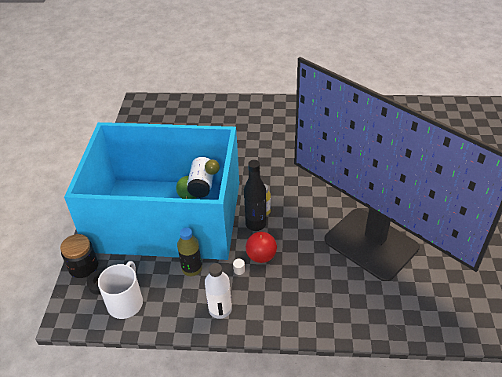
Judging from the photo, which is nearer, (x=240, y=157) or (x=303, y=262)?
(x=303, y=262)

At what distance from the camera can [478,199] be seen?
118.4 cm

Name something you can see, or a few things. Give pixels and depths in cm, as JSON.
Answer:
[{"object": "bottle", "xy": [218, 292], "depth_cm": 130.7}, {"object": "cap", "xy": [238, 266], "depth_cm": 146.0}]

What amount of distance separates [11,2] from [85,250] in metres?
3.284

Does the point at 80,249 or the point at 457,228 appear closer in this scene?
the point at 457,228

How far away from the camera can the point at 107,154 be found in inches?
65.40

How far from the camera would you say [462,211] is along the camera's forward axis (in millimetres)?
1234

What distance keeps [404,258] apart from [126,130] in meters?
0.850

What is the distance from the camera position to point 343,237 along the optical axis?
5.071ft

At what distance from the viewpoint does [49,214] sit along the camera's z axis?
2548mm

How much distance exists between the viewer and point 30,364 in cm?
202.1

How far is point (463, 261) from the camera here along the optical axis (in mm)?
1317

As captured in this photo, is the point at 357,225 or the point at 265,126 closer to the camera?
the point at 357,225

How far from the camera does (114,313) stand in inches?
54.45

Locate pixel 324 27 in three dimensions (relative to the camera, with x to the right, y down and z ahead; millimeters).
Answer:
(482, -1060, 3669)

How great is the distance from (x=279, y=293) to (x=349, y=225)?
0.985 feet

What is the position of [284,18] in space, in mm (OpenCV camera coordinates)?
(225, -1146, 3766)

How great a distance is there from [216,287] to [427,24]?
9.704 feet
